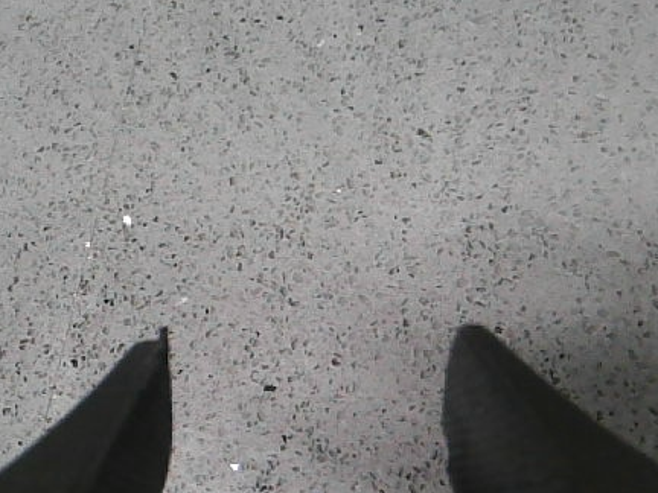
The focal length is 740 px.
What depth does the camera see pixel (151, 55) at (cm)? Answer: Looking through the camera, pixel (151, 55) is about 30.3 centimetres away.
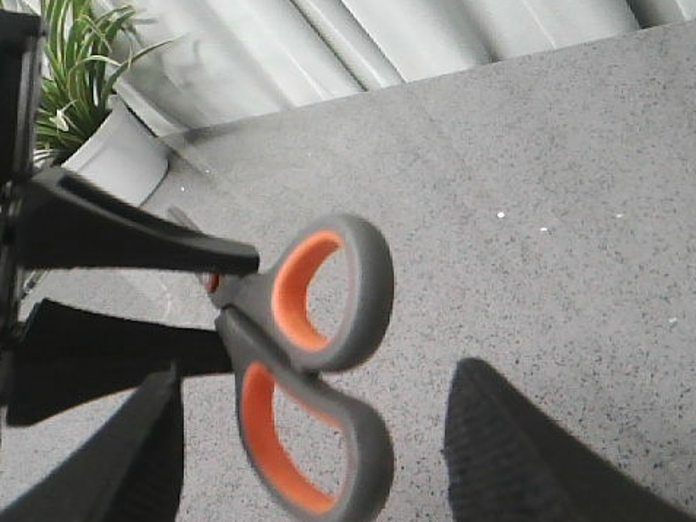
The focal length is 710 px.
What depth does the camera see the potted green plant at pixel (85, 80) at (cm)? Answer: Looking through the camera, the potted green plant at pixel (85, 80) is about 102.7 centimetres away.
